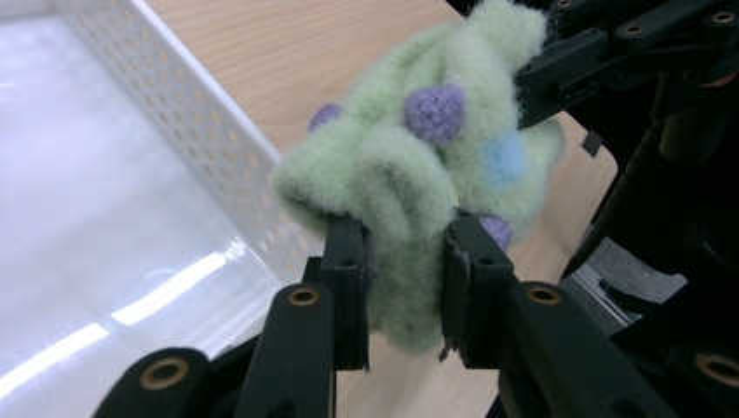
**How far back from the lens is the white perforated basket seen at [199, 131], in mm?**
206 millimetres.

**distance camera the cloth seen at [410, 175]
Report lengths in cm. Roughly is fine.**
9 centimetres.

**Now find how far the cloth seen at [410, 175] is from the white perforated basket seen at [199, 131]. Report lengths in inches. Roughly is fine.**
6 inches.

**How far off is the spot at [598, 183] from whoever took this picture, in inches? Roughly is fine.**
16 inches.

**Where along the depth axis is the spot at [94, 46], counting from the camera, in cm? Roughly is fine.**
25 centimetres.

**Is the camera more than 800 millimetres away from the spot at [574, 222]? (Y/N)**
N.

